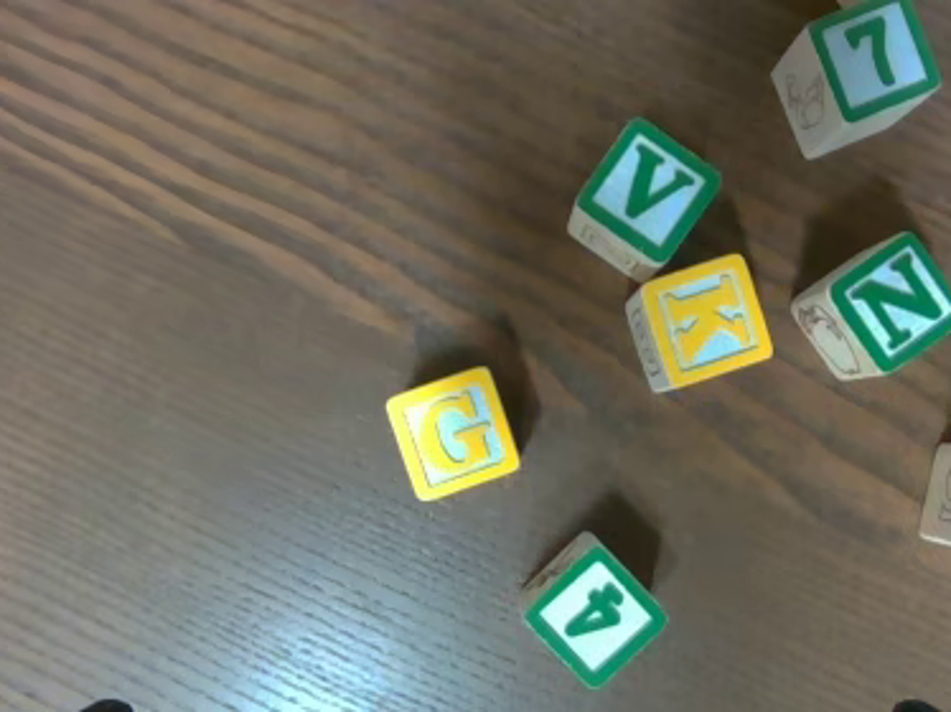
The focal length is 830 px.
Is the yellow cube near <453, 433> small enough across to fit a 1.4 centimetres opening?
no
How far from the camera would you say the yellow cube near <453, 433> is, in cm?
Looks like 22.6 centimetres.
